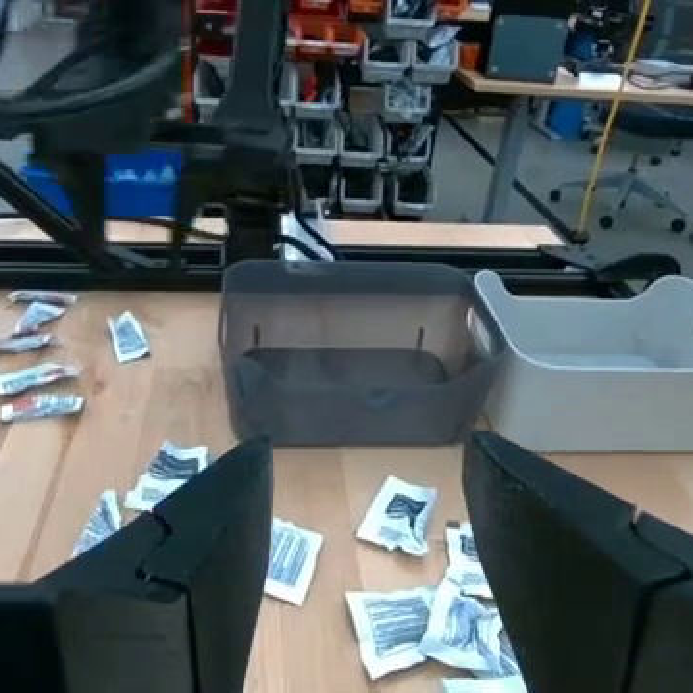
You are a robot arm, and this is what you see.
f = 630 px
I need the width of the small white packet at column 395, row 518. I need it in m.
0.037 m
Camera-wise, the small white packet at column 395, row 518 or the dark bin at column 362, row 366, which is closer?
The small white packet
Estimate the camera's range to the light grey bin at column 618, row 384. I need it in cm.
41.8 cm
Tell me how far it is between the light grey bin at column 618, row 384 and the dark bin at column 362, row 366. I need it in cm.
19.5 cm
